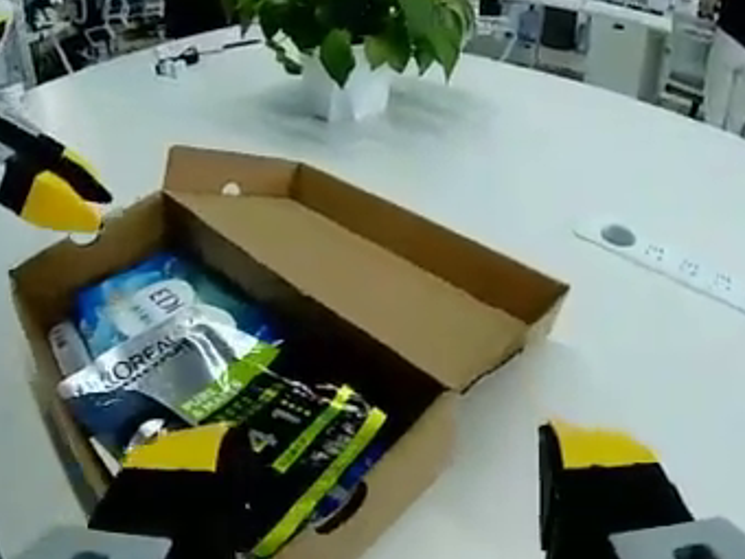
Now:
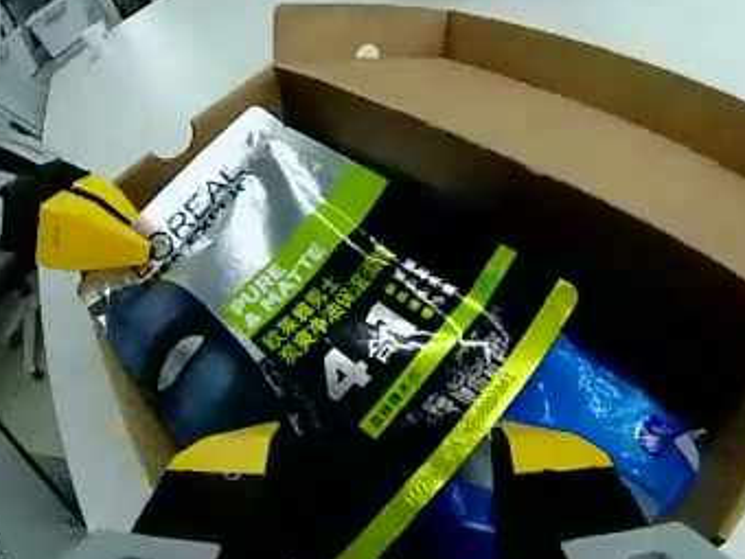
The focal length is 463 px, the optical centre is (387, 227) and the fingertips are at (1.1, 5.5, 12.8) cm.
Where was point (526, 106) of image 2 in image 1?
[331, 247]
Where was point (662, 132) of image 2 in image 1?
[435, 271]
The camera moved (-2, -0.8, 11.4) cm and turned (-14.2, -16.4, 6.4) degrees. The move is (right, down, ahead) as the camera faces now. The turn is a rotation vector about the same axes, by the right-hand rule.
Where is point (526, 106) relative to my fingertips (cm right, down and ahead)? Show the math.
In image 1: (331, 247)
Lens distortion: too large to triangulate
Depth ≈ 23.8 cm
Right of the camera ≈ 7.6 cm
Down from the camera ≈ -6.6 cm
From the fingertips = (right, down, depth) − fingertips = (7.6, -6.6, 23.8) − (1.1, 5.5, 12.8) = (6.5, -12.1, 11.0) cm
Would the fingertips close on that exact spot? no
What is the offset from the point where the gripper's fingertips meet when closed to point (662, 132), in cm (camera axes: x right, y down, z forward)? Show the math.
In image 1: (435, 271)
Lens distortion: too large to triangulate
Depth ≈ 23.6 cm
Right of the camera ≈ 16.3 cm
Down from the camera ≈ -5.6 cm
From the fingertips = (right, down, depth) − fingertips = (16.3, -5.6, 23.6) − (1.1, 5.5, 12.8) = (15.2, -11.1, 10.8) cm
Would the fingertips close on that exact spot? no
